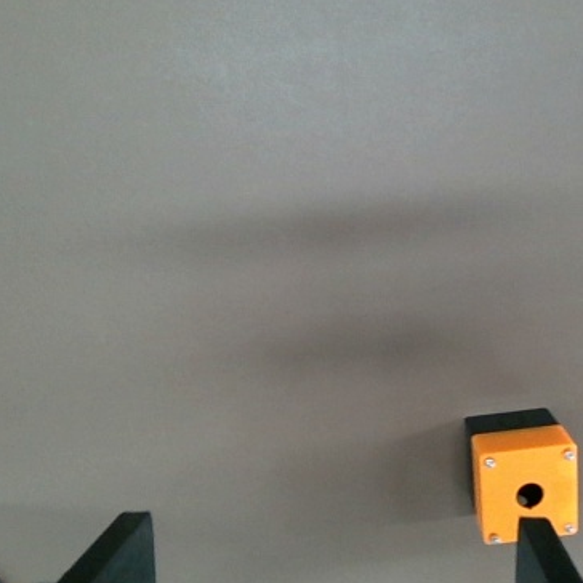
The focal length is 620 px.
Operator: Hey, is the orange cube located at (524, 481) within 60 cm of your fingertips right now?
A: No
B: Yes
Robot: B: Yes
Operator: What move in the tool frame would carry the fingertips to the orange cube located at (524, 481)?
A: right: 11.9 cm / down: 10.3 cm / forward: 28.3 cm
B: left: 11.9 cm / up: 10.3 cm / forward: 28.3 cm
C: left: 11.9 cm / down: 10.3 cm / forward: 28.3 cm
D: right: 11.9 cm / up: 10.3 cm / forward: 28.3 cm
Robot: A: right: 11.9 cm / down: 10.3 cm / forward: 28.3 cm
